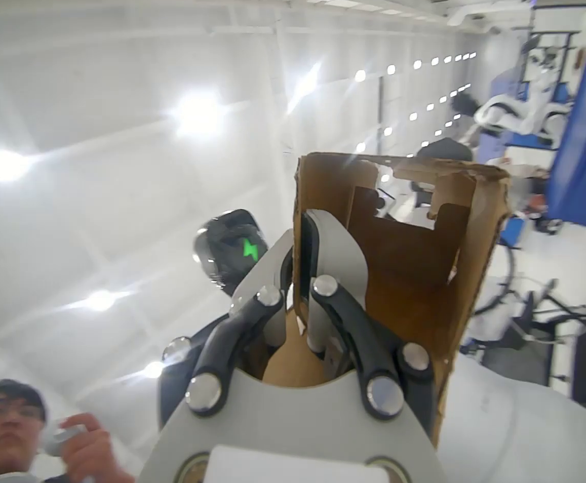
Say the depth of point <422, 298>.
154 mm
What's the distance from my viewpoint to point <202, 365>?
69 mm
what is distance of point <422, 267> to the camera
158 mm
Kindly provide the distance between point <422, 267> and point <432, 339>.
43 mm
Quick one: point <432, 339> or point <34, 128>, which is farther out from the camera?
point <34, 128>
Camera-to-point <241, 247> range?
599 mm
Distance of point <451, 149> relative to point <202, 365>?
273 mm
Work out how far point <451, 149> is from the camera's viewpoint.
231 mm
